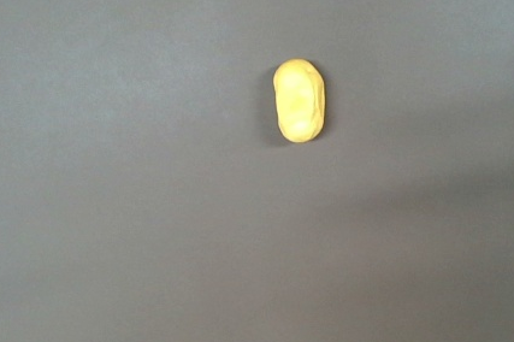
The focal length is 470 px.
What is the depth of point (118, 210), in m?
0.606
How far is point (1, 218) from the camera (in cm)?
61.6
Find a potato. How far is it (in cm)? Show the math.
Position in the image: (300, 100)
Edge pixels: (299, 59), (299, 142)
Span in pixels = 142 - 59 = 83 px
Physical span ≈ 9.3 cm
Depth = focal length · physical span / span in pixels = 470 · 9.3 / 83 = 52.7 cm
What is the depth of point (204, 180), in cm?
59.2
